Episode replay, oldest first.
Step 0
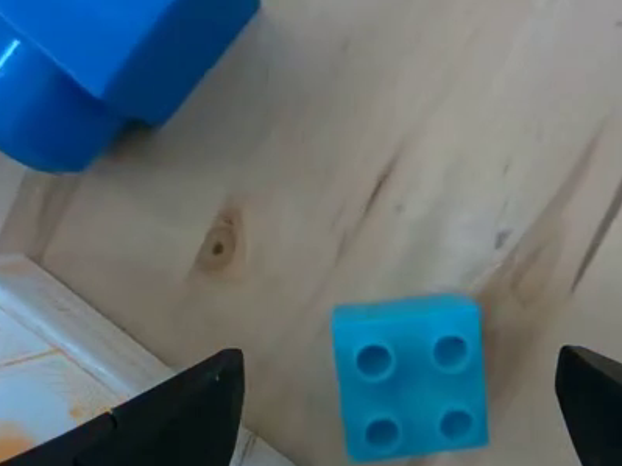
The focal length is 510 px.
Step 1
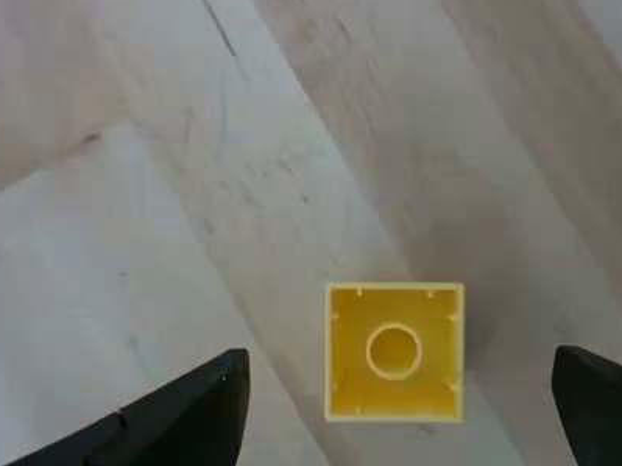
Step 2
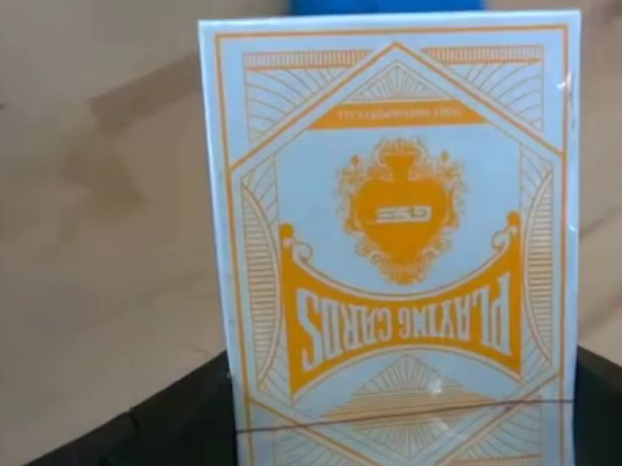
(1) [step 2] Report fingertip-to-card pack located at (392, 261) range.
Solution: around 1.2 inches
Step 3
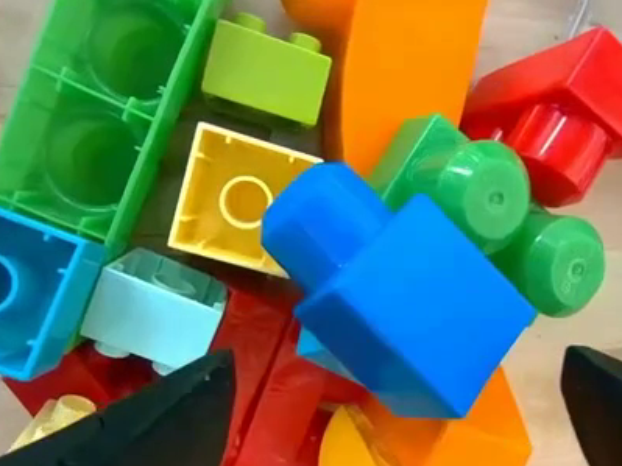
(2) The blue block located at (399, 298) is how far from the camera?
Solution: around 3.9 inches
